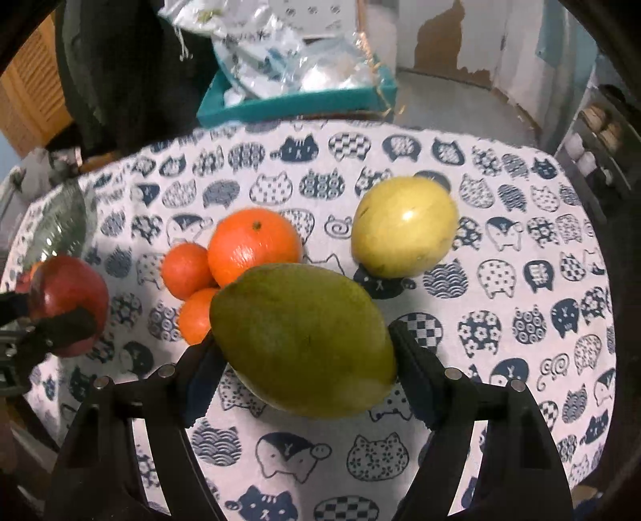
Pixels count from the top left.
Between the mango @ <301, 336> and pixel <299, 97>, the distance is three hundred eighty-one millimetres.
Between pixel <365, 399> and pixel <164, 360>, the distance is one hundred sixty-four millimetres.
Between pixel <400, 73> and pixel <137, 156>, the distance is one thousand four hundred seventy-four millimetres.
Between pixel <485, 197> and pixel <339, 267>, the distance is one hundred sixty-five millimetres.
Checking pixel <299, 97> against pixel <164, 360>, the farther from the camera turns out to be pixel <299, 97>.
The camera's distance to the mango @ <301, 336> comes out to seventy-eight millimetres.
